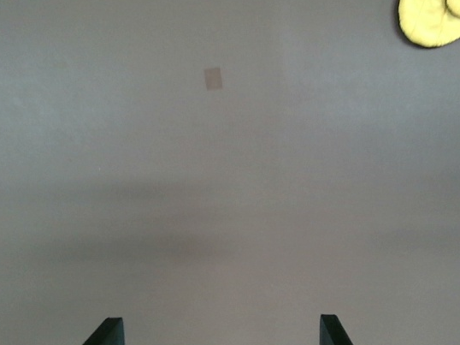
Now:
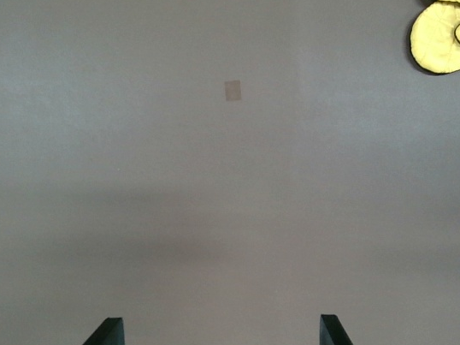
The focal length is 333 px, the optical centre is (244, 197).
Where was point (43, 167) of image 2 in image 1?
[20, 171]
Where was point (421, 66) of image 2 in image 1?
[412, 40]
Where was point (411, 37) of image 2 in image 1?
[399, 9]
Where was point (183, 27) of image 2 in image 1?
[156, 13]
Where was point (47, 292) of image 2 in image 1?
[36, 299]
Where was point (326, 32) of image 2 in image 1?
[308, 9]
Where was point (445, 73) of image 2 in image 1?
[438, 46]
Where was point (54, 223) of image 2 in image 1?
[37, 228]
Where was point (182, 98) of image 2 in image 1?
[160, 89]
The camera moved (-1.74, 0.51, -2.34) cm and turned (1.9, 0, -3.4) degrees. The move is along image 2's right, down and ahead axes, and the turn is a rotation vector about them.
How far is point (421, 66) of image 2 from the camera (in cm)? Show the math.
Same point in image 1: (412, 40)
Lens distortion: small
Corrected for the turn = (412, 40) rotated by (-1.9, 0, 3.4) degrees = (418, 63)
Disparity in x = 418 − 421 = -3 px, too small to triangulate
Depth ≈ 48.8 cm
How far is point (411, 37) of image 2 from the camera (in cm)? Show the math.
Same point in image 1: (399, 9)
Lens distortion: small
Corrected for the turn = (399, 9) rotated by (-1.9, 0, 3.4) degrees = (407, 33)
Disparity in x = 407 − 411 = -4 px, too small to triangulate
Depth ≈ 47.5 cm
